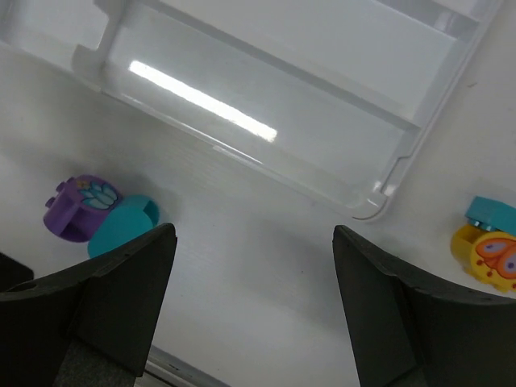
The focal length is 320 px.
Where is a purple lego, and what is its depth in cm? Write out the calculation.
Pixel: (86, 197)
Opposite edges: (56, 188), (100, 224)
Apparent size = √((100 − 56)² + (224 − 188)²) = 57 px
Real size ≈ 4.3 cm
Depth = focal length × real size ÷ apparent size = 320 × 4.3 ÷ 57 = 24.1 cm
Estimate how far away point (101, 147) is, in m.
0.29
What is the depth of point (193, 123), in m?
0.27
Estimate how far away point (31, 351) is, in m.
0.06
